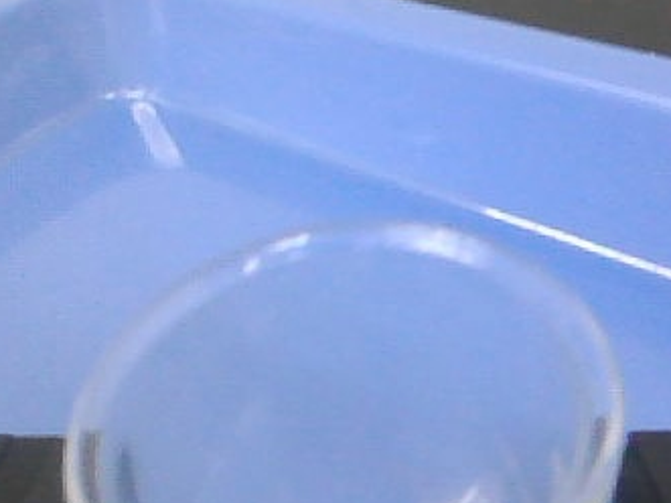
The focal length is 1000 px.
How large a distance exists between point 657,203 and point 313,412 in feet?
0.257

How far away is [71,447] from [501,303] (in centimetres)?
7.0

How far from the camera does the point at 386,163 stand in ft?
0.679

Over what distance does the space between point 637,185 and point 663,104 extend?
0.051ft

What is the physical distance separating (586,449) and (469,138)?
7.6 centimetres

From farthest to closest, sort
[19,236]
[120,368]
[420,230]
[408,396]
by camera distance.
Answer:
[19,236] > [420,230] > [120,368] > [408,396]

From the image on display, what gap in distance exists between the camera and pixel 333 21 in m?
0.203

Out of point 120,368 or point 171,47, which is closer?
point 120,368

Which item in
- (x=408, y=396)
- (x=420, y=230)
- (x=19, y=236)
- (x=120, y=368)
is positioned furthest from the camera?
(x=19, y=236)

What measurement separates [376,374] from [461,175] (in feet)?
0.243

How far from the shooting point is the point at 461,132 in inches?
7.65

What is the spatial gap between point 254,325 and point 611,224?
7.5 centimetres

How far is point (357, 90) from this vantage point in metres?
0.207

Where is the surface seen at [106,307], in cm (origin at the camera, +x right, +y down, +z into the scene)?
(-4.6, 1.1, 20.6)

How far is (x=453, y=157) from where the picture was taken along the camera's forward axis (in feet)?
0.646

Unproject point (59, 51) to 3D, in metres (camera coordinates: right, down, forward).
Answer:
(-0.066, -0.048, 0.241)

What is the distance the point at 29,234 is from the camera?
0.752 ft

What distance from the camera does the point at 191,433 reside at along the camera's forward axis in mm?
136

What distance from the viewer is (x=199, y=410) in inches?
5.47

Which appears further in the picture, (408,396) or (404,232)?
(404,232)

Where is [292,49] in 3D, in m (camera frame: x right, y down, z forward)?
(-0.009, -0.043, 0.214)

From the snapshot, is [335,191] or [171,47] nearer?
[335,191]

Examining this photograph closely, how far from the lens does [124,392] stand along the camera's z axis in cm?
16.6
